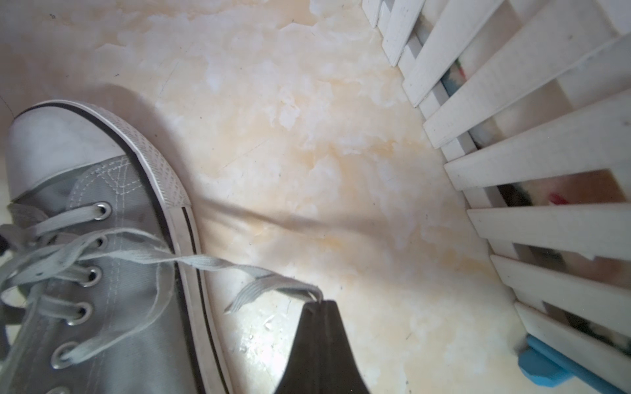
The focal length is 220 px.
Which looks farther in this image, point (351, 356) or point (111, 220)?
point (111, 220)

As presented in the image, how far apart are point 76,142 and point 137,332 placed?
0.353 feet

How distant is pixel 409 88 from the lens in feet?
0.50

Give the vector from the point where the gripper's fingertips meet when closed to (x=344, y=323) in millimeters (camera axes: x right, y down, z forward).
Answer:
(17, 32, 55)

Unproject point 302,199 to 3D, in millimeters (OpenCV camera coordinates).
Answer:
(-11, 4, 159)

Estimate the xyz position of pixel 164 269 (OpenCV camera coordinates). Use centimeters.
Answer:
(-8.8, 4.0, 12.6)

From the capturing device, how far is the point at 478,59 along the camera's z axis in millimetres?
97

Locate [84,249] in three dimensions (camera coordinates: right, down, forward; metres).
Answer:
(-0.123, 0.027, 0.116)

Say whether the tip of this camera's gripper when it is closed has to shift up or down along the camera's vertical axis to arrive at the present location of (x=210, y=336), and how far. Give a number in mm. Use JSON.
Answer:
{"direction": "down", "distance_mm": 36}

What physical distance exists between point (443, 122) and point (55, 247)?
22.2cm

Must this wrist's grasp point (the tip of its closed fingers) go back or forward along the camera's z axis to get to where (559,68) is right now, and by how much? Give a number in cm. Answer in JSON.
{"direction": "back", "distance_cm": 2.5}

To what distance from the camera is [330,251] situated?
155mm

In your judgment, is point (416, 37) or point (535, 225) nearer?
point (535, 225)

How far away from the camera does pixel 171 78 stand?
173mm

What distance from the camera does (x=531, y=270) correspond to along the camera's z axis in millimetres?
116

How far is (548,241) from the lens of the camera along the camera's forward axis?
10.1cm

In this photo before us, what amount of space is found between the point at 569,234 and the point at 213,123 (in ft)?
0.68

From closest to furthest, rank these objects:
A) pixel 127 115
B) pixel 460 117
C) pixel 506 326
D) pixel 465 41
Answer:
pixel 465 41 → pixel 460 117 → pixel 506 326 → pixel 127 115

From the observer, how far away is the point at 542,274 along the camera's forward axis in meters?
0.11

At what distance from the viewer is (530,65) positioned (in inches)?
3.07

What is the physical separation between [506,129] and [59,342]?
22.6cm

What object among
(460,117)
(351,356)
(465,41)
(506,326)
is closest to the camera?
(351,356)

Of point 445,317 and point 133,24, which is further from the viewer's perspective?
point 133,24

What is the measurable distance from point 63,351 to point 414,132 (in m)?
0.22

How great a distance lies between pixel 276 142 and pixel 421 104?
10.5 cm

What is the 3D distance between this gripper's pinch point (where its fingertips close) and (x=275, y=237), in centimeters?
7.3

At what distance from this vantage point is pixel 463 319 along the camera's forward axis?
0.479ft
